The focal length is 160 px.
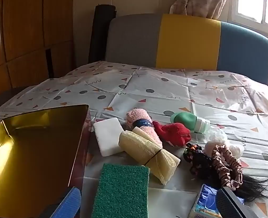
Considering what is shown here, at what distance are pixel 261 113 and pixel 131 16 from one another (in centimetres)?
101.0

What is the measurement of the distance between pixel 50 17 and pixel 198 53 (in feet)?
3.88

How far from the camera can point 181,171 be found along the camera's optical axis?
0.840 feet

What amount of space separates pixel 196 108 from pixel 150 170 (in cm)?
29.5

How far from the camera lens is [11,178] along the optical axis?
0.23 meters

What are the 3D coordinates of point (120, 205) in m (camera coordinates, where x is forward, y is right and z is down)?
(0.171, -0.019, 0.115)

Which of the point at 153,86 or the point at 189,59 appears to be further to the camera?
the point at 189,59

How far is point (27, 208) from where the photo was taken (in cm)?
18.1

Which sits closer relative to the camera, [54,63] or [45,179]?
[45,179]

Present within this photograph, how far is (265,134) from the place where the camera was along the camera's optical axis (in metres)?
0.35

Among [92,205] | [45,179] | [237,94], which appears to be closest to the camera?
[92,205]

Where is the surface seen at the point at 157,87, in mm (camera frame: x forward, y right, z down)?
(608, 88, -82)

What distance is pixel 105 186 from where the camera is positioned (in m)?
0.20

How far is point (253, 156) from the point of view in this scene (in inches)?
11.10

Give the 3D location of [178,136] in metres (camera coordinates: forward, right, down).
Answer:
(0.292, 0.082, 0.051)

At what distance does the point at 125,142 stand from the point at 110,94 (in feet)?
1.01

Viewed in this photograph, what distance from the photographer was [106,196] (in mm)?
182

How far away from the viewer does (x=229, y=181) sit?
7.52 inches

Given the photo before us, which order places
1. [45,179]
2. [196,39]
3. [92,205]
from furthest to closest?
1. [196,39]
2. [45,179]
3. [92,205]

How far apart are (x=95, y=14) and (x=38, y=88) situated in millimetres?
823

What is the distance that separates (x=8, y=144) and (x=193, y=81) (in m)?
0.75

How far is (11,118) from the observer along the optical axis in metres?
0.35

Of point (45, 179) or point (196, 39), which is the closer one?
point (45, 179)
